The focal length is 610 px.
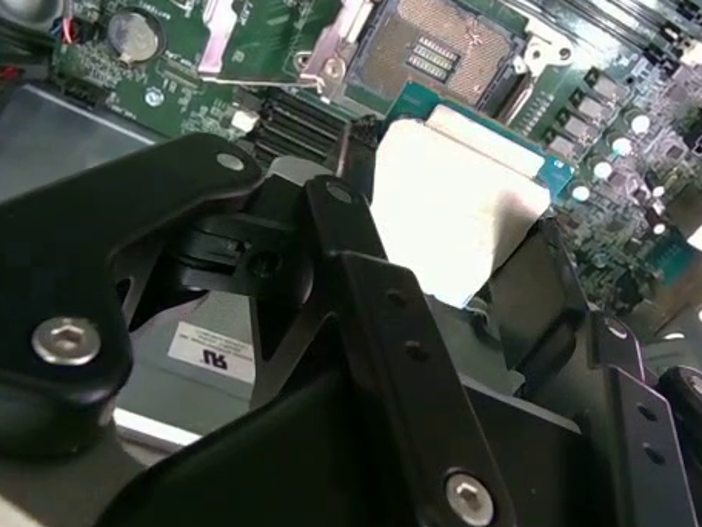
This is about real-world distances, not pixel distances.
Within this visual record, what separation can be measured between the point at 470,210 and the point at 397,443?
0.089m

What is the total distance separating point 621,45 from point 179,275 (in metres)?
0.215

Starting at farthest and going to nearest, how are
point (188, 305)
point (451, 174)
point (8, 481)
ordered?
point (451, 174) → point (188, 305) → point (8, 481)

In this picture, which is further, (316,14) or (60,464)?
(316,14)

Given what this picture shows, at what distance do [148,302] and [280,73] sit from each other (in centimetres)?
18.2

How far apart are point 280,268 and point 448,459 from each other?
0.176 ft

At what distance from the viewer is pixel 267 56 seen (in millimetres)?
257

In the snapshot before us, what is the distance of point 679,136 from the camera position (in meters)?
0.261

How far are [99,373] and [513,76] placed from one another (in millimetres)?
228

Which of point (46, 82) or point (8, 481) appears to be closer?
point (8, 481)

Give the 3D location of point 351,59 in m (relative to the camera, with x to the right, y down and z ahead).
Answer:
(0.000, -0.085, 0.250)

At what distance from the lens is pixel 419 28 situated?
241 mm

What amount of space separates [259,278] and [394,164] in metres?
0.047

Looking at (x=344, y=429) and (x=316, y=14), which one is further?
(x=316, y=14)

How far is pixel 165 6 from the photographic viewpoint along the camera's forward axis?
0.249 m

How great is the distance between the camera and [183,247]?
0.102 meters

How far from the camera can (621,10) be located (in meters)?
0.230

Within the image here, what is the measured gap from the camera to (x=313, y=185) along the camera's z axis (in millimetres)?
112

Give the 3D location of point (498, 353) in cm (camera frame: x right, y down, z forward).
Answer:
(7.1, 4.3, 28.9)

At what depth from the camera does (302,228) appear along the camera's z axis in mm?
107

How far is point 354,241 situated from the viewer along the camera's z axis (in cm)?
10.0

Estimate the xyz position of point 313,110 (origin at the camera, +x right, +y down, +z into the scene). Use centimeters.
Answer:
(-1.6, -6.7, 26.7)

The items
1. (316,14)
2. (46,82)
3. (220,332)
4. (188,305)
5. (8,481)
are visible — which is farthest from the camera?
(46,82)
